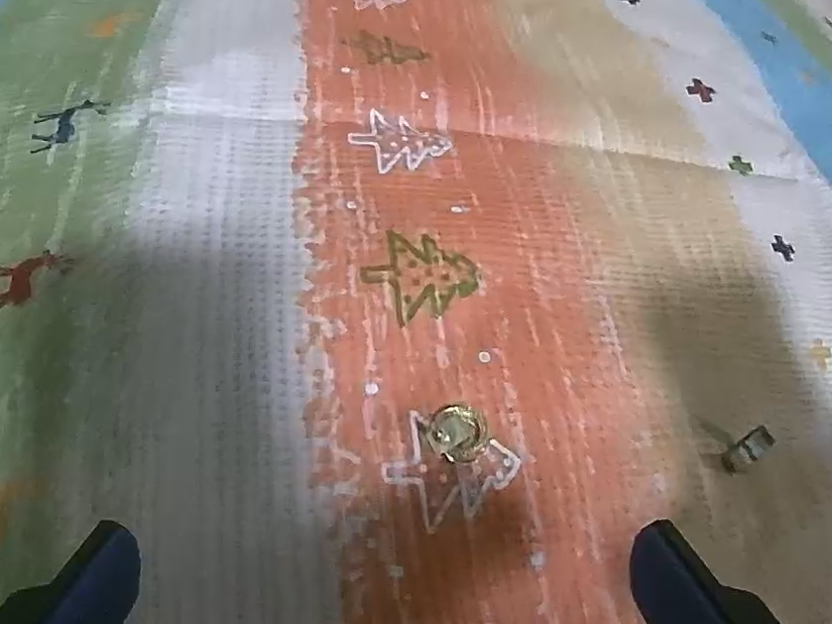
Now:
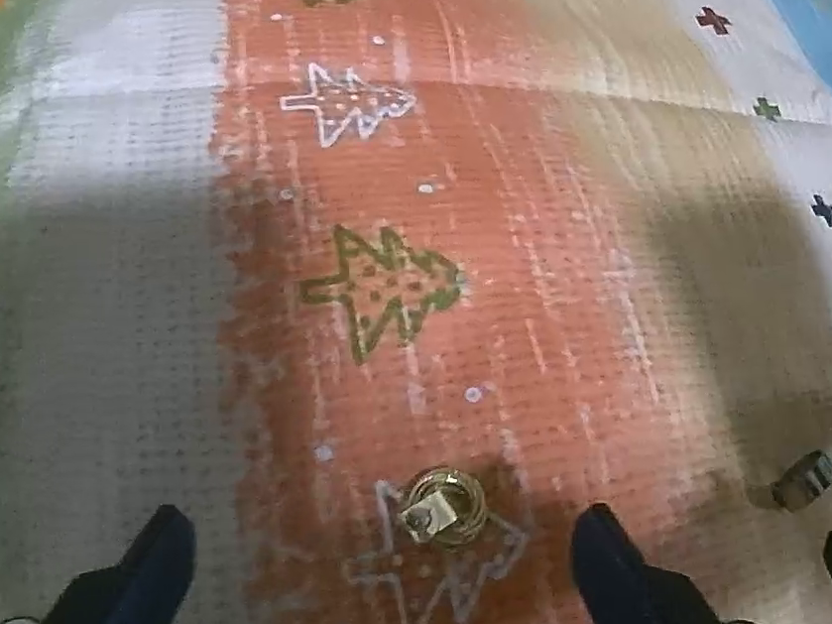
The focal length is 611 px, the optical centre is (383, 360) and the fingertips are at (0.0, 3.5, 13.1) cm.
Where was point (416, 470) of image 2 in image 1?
[439, 405]
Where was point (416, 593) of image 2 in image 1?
[435, 493]
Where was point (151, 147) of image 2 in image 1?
[247, 160]
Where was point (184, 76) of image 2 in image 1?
[273, 110]
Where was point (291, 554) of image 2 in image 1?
[343, 456]
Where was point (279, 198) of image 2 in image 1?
[346, 207]
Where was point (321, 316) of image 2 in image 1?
[375, 292]
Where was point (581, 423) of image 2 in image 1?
[564, 384]
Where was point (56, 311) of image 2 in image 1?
[171, 270]
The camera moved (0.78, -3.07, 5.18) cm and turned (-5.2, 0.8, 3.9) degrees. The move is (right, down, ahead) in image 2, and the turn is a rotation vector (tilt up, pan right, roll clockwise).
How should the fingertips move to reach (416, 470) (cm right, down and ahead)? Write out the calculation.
Same point in image 1: (439, 405)
Lens distortion: small
With the camera's turn undone = (439, 405) rotated by (5.2, -0.8, -3.9) degrees = (431, 346)
Parallax in y = 346 − 470 = -124 px
Pixels from centre = 346 − 360 = -14 px
Depth = (focal length × move down − pixels from centre × move ahead) ÷ parallax = (611 × (-3.07) − (-14) × 5.18) ÷ (-124) = (-1875.77 − (-72.52)) ÷ (-124) = -1803.25 ÷ (-124) = 14.5 cm
Right of the camera = (x − centre x) × depth ÷ focal length = (416 − 383) × 14.5 ÷ 611 = 0.8 cm
Down from the camera = (y − centre y) × depth ÷ focal length = (470 − 360) × 14.5 ÷ 611 = 2.6 cm
From the fingertips = (right, down, depth) − fingertips = (0.8, 2.6, 14.5) − (0.0, 3.5, 13.1) = (0.8, -0.9, 1.4) cm
Between the fingers? no
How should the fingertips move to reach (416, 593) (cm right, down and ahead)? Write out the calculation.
Same point in image 1: (435, 493)
Lens distortion: small
With the camera's turn undone = (435, 493) rotated by (5.2, -0.8, -3.9) degrees = (433, 432)
Parallax in y = 432 − 593 = -161 px
Pixels from centre = 432 − 360 = 72 px
Depth = (focal length × move down − pixels from centre × move ahead) ÷ parallax = (611 × (-3.07) − 72 × 5.18) ÷ (-161) = (-1875.77 − 372.96) ÷ (-161) = -2248.73 ÷ (-161) = 14.0 cm
Right of the camera ≈ 0.8 cm
Down from the camera ≈ 5.6 cm
From the fingertips = (right, down, depth) − fingertips = (0.8, 5.6, 14.0) − (0.0, 3.5, 13.1) = (0.8, 2.1, 0.9) cm
Between the fingers? no
